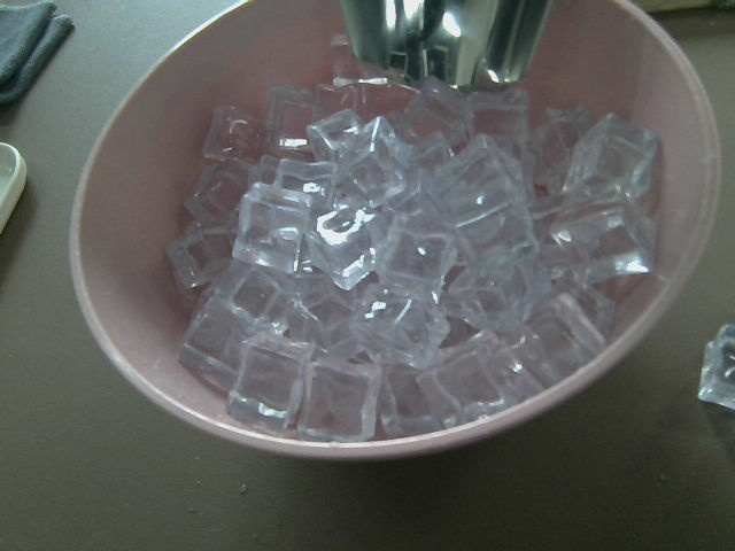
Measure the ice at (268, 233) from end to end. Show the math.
Real span ≈ 2.9 cm
Edges: (261, 264), (280, 188)
Span in the image = √((280 - 261)² + (264 - 188)²) = 78 px
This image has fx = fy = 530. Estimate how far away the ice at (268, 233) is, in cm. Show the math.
Depth = focal length · real span / span in the image = 530 · 2.9 / 78 = 19.7 cm
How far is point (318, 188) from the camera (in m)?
0.198
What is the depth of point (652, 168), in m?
0.164
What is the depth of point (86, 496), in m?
0.230
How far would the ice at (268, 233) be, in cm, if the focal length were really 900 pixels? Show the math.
Depth = focal length · real span / span in the image = 900 · 2.9 / 78 = 33.5 cm
